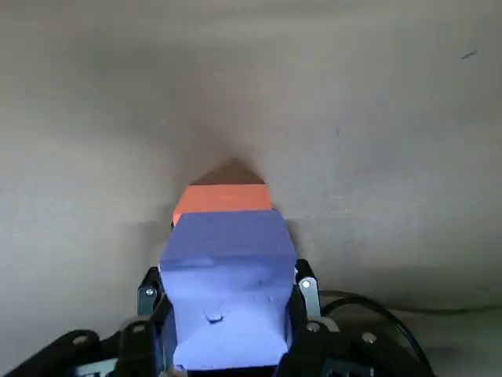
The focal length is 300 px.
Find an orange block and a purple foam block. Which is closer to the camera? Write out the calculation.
Orange block: at (215, 198), depth ≈ 21.9 cm
Purple foam block: at (227, 262), depth ≈ 13.0 cm
Comparison: 13.0 < 21.9
Answer: purple foam block
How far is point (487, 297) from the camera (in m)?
0.281
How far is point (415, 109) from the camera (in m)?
0.226
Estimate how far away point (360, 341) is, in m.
0.101
